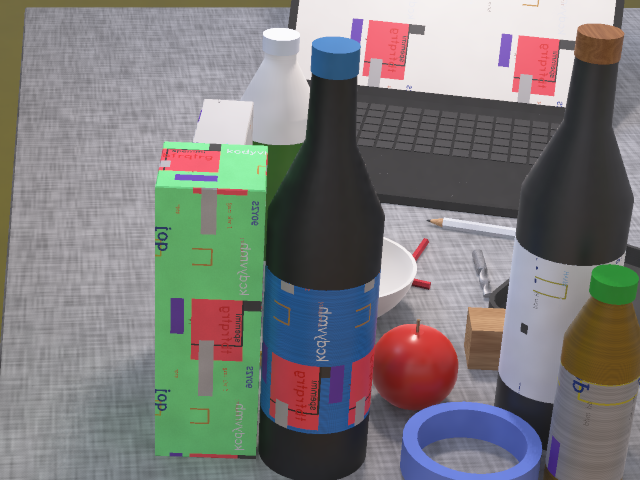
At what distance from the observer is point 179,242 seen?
96.4cm

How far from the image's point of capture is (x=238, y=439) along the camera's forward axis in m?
1.035

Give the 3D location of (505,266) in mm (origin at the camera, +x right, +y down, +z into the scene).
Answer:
(162, 23, 1314)

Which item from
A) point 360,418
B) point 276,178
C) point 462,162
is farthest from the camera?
point 462,162

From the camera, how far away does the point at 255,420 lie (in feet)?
3.374

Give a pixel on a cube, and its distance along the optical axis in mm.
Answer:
(484, 337), 1149 mm

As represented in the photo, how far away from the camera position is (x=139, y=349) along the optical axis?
1.163 m

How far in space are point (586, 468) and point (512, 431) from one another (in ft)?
0.240

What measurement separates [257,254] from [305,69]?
2.254 feet

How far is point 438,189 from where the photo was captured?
1418mm

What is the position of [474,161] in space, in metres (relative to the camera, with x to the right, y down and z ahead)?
(0.152, -0.077, 1.479)

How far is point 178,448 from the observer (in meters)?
1.038

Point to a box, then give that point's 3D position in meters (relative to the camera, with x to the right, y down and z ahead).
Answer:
(208, 298), at (-0.073, 0.038, 0.983)

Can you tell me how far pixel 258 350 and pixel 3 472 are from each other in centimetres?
19.2

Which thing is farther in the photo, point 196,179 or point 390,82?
point 390,82

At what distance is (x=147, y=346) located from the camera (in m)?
1.168

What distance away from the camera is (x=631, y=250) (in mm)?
1317

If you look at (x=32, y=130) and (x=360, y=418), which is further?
(x=32, y=130)

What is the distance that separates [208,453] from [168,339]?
95 mm
